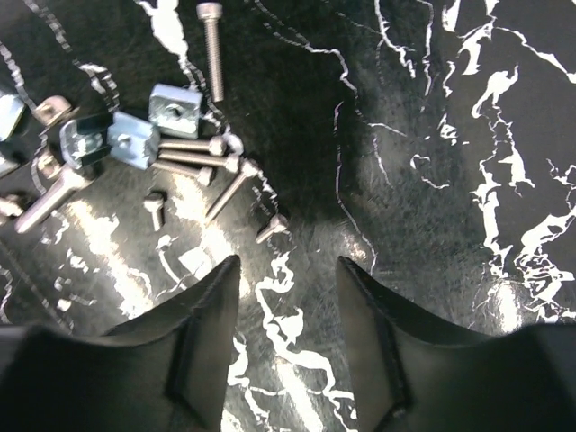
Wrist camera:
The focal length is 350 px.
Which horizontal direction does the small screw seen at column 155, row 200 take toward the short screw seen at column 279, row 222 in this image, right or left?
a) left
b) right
b) right
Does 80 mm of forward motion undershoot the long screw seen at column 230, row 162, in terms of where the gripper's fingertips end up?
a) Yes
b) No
b) No
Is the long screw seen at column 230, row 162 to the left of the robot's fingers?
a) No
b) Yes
b) Yes
